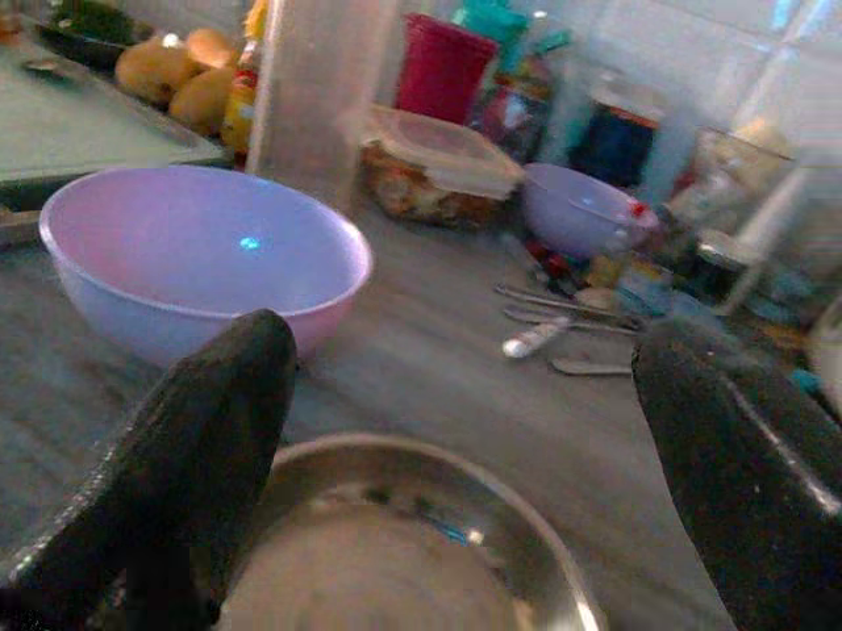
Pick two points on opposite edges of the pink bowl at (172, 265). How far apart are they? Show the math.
True size ~ 13.4 cm
Endpoints: (57, 270), (371, 258)
Size in the image = sqrt((371 - 57)**2 + (270 - 258)**2) = 314 px
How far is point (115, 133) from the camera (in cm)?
43.3
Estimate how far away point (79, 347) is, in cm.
25.4
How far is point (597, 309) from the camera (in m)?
0.446
